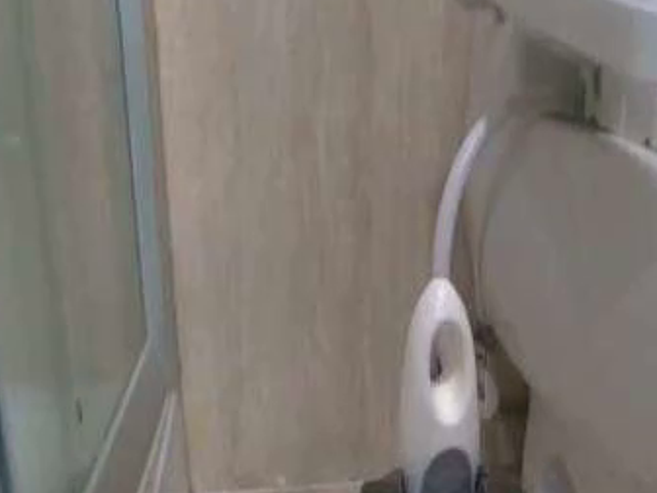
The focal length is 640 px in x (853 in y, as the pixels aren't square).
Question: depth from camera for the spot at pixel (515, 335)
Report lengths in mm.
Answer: 587

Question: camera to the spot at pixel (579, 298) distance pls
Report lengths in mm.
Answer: 465

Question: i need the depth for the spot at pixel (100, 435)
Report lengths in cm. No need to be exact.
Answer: 65

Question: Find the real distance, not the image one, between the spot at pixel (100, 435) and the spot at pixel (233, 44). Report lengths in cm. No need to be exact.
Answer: 34

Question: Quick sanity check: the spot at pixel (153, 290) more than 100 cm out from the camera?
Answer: No.

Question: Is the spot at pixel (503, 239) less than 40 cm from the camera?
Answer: No.

